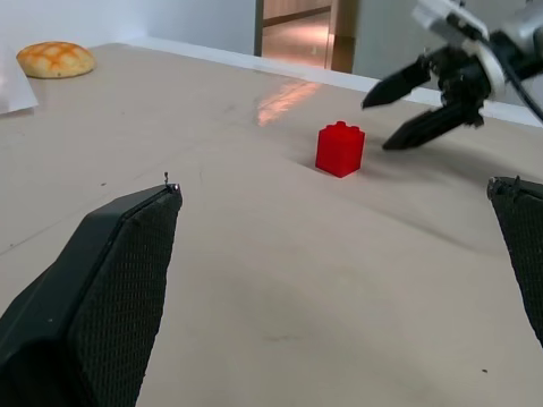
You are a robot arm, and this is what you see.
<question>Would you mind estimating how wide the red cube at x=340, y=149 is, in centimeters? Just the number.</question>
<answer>4.1</answer>
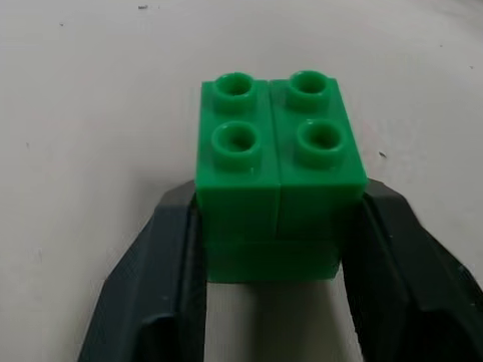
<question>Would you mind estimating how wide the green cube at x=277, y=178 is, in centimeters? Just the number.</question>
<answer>3.2</answer>
